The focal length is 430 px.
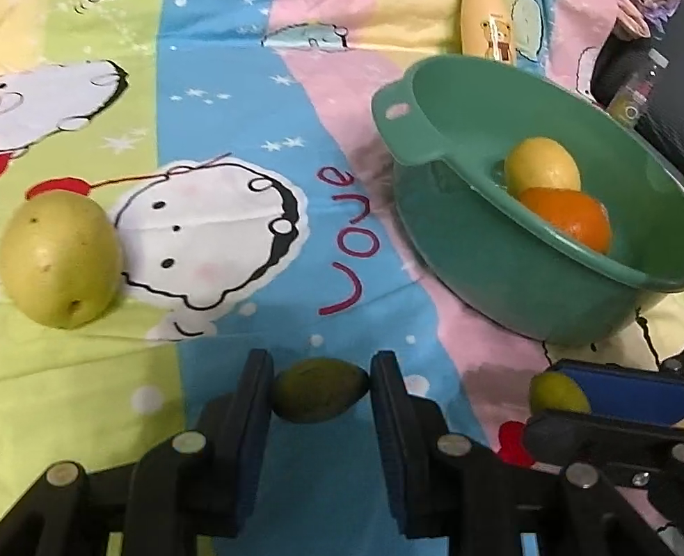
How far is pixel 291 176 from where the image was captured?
0.822ft

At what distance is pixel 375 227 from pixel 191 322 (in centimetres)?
11.4

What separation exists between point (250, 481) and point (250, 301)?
114mm

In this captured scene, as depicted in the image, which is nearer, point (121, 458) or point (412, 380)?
point (121, 458)

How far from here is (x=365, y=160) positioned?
0.904 feet

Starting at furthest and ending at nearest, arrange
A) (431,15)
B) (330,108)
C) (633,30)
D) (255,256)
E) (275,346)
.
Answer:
(633,30), (431,15), (330,108), (255,256), (275,346)

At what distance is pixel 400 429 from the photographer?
0.285 feet

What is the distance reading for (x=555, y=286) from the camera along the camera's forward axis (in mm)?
162

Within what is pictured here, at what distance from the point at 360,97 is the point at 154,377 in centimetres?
27.9

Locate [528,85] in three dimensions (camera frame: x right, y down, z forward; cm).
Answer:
(13.9, -14.0, 27.0)

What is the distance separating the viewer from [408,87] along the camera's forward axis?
0.192 metres

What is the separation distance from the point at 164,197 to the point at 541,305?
200 mm

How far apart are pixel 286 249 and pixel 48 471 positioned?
0.161 m

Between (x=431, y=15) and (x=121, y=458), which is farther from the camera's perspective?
(x=431, y=15)

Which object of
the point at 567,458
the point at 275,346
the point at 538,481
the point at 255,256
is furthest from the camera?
the point at 255,256

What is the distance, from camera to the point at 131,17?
0.335m

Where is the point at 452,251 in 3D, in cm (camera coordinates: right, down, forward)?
(5.1, -1.2, 19.2)

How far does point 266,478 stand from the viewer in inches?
5.48

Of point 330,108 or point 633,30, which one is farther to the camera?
point 633,30

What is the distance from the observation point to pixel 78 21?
0.310 meters

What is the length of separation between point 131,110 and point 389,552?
0.308 meters

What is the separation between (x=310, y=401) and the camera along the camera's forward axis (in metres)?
0.108

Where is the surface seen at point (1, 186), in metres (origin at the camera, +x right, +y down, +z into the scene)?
(-0.205, -0.053, 0.192)
